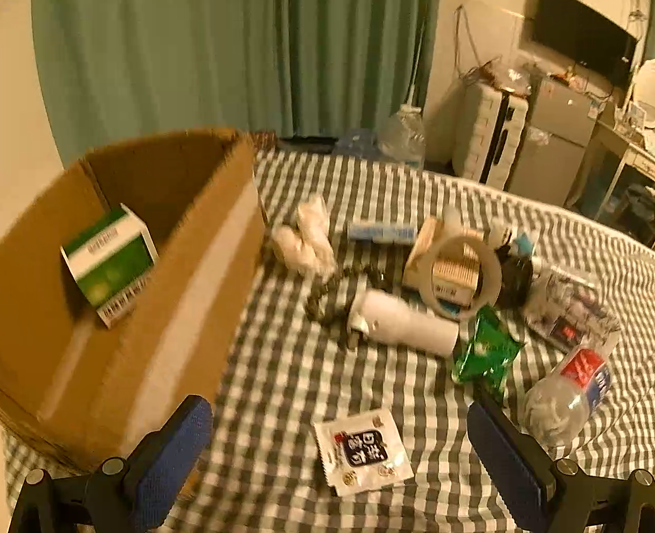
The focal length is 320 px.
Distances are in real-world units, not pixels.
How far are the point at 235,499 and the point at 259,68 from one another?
6.078 feet

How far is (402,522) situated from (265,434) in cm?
12.3

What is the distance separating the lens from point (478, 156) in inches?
56.17

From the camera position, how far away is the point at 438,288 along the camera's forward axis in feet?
0.934

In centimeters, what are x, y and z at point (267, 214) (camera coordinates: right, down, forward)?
(-7.6, -6.7, 39.6)

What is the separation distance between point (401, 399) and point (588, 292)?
30.1 cm

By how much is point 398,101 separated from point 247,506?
79.08 inches

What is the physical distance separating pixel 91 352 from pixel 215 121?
3.791 feet

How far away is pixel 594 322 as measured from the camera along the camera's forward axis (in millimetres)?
244

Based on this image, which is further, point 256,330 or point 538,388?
point 256,330

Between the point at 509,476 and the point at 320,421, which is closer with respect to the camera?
the point at 509,476

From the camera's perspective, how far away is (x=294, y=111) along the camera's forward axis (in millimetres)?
1868

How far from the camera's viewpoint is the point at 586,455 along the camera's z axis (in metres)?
0.178

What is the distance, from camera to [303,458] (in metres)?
0.203

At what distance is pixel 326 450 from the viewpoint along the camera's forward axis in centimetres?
20.5

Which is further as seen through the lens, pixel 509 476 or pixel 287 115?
pixel 287 115

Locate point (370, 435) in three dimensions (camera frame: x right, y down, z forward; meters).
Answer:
(0.032, 0.125, 0.212)

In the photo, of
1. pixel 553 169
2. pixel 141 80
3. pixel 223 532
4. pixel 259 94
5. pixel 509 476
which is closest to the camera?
pixel 509 476

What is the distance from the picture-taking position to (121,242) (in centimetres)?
25.2

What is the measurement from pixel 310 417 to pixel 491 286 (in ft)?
0.667

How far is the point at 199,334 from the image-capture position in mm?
183

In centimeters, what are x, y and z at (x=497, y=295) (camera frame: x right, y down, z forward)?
(15.8, 2.3, 26.6)

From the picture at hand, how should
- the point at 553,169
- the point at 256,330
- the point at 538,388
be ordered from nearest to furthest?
the point at 538,388
the point at 256,330
the point at 553,169
